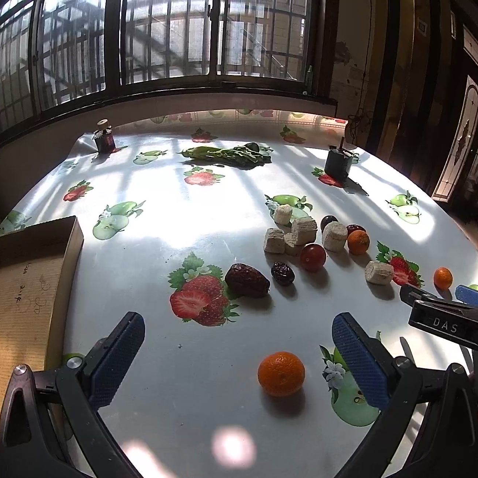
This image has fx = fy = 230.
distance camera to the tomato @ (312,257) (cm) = 23.5
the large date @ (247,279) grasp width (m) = 0.043
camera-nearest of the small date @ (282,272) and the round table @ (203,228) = small date
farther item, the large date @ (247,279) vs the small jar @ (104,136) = small jar
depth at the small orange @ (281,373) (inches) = 5.5
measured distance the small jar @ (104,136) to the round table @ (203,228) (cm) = 49.0
